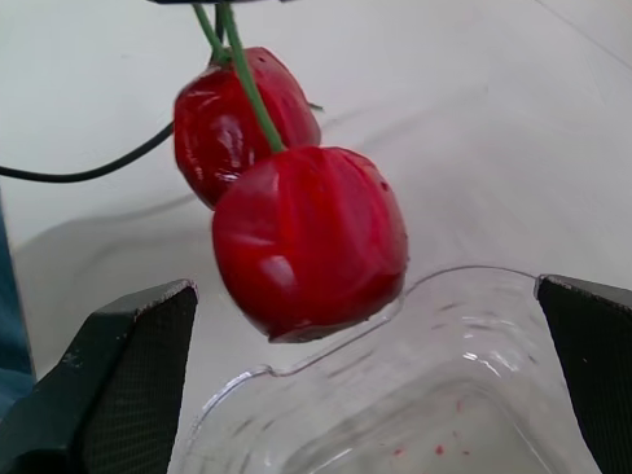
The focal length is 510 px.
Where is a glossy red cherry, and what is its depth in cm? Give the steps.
Pixel: (310, 229)
Edges: (223, 275), (397, 206)
Apparent size = sqrt((397 - 223)^2 + (275 - 206)^2) = 187 px
Physical size: about 2.7 cm
Distance from the camera = focal length * physical size / apparent size = 510 * 2.7 / 187 = 7.4 cm
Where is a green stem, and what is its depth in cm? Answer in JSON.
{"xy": [237, 55], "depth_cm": 8.4}
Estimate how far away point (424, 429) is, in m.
0.221
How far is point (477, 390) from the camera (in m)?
0.223
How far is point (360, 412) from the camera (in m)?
0.231
